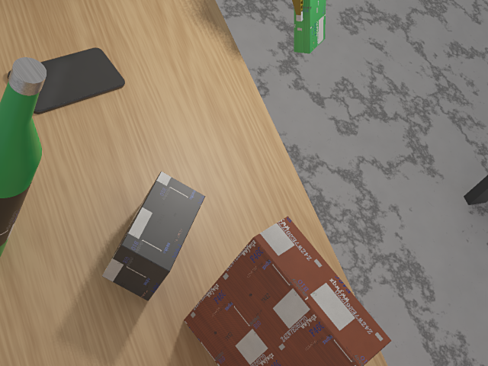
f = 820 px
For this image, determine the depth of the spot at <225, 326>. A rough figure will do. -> 94 centimeters
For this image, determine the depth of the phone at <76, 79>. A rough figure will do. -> 113 centimeters
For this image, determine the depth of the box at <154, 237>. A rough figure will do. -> 96 centimeters
